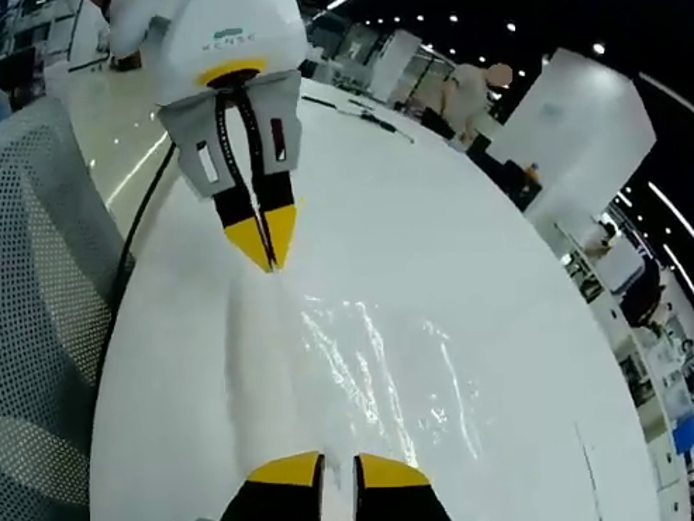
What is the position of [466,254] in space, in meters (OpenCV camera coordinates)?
(0.214, -0.016, 0.502)

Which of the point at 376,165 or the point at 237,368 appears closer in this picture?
the point at 237,368

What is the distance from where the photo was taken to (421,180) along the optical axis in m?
0.69

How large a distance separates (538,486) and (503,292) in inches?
13.11

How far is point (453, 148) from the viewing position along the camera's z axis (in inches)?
59.22

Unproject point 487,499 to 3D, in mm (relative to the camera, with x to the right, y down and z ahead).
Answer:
(132, 208, 179)

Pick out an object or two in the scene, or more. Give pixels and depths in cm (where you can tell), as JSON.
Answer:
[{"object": "dark cable", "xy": [142, 210]}, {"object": "bag", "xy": [370, 358], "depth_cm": 24.6}]

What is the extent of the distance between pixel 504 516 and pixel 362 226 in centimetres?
38.4

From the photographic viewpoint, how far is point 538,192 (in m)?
1.95

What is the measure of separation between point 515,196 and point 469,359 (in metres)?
2.19

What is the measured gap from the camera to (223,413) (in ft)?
0.53

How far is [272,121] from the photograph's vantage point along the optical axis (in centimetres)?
16.0

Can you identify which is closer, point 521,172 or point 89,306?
point 89,306

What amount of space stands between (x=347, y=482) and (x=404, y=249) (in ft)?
1.00

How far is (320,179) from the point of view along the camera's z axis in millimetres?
451

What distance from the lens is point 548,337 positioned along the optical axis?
45.1 centimetres

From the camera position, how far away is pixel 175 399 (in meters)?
0.15

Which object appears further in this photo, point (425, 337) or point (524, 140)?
point (524, 140)
